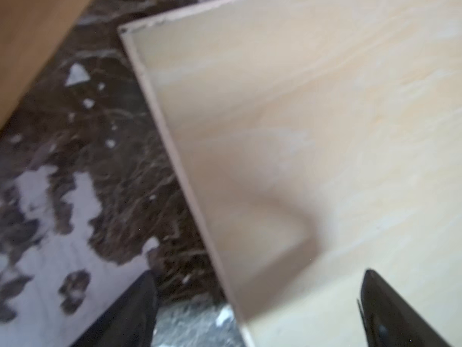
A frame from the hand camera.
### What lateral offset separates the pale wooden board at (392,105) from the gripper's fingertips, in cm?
right 6.3 cm

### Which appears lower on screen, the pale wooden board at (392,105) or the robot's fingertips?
the robot's fingertips

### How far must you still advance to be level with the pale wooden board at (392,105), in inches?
2.0 in

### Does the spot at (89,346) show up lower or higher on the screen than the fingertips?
lower

